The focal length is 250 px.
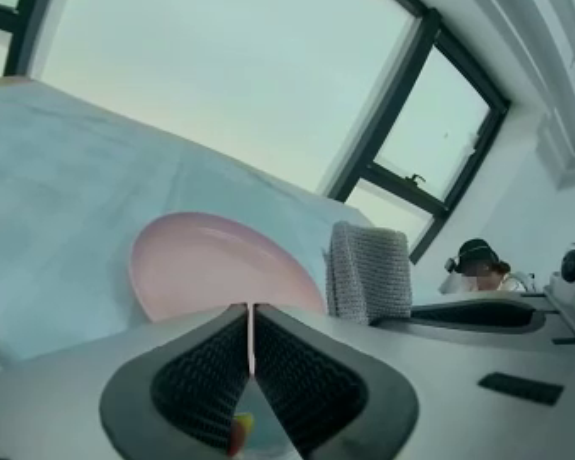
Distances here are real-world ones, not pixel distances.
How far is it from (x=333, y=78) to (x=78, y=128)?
105.9 cm

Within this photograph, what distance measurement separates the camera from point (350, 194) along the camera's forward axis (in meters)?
1.375

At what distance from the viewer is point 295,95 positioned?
3.490 ft

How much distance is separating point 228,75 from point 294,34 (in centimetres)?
34.8

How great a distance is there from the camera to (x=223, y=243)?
15.07 inches

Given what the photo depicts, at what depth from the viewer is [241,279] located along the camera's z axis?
0.352 metres

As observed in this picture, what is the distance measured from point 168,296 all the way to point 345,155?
3.937 ft

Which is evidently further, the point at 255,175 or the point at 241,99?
the point at 241,99

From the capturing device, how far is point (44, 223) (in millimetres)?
217

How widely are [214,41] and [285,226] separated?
0.856 meters

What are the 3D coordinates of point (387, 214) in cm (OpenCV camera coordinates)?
(61.2, -8.1, 155.0)

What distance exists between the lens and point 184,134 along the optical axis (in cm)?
102.5

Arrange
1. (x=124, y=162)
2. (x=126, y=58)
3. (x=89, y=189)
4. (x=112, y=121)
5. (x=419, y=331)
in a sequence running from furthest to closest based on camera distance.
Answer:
(x=126, y=58), (x=112, y=121), (x=124, y=162), (x=89, y=189), (x=419, y=331)

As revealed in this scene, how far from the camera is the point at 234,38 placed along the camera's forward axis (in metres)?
0.857

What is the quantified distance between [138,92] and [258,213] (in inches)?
32.97

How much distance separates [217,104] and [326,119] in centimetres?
52.6

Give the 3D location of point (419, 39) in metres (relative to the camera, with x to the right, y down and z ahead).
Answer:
(0.687, -0.889, 0.990)

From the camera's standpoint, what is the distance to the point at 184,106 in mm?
956

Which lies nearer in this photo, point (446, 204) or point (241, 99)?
point (241, 99)

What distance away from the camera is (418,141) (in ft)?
4.455

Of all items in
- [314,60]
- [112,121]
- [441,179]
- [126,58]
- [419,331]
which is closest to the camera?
[419,331]

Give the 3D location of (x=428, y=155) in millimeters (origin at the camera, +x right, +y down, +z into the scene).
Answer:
(861, -419, 1433)

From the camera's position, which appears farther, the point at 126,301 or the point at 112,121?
the point at 112,121
